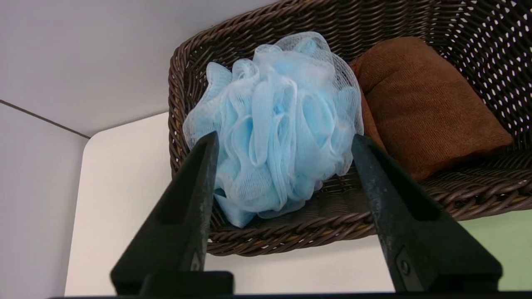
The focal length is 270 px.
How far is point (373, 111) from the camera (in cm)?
23.1
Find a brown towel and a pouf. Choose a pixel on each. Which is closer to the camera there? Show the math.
Brown towel: at (432, 108), depth ≈ 20.2 cm
Pouf: at (274, 124), depth ≈ 17.4 cm
Depths: 17.4 < 20.2
Closer to the camera: pouf
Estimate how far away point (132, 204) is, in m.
0.343
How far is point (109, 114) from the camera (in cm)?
36.1
